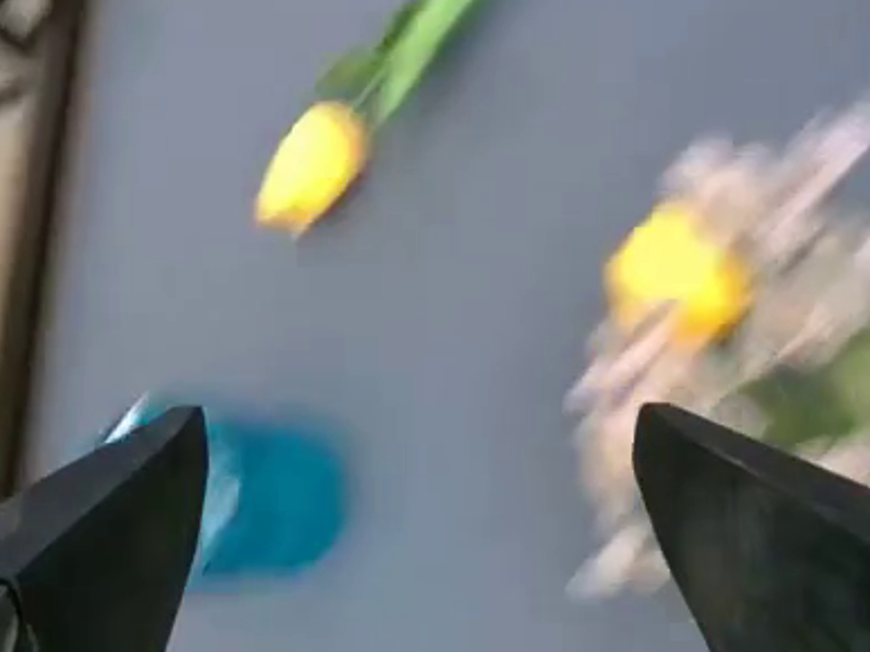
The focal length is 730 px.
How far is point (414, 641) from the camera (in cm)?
26.6
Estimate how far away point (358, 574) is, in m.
0.282
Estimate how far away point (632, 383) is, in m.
0.254
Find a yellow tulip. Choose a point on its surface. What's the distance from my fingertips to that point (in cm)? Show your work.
Where the fingertips would meet: pixel (421, 442), depth ≈ 11.0 cm
Yellow tulip: pixel (318, 160), depth ≈ 30.5 cm
Forward = object depth - fingertip depth = 30.5 - 11.0 = 19.5 cm
Right of the fingertips ≈ -2.5 cm
Down from the fingertips ≈ -8.4 cm
Straight-line distance = sqrt(forward^2 + right^2 + down^2) = sqrt(19.5^2 + (-2.5)^2 + (-8.4)^2) = 21.4 cm
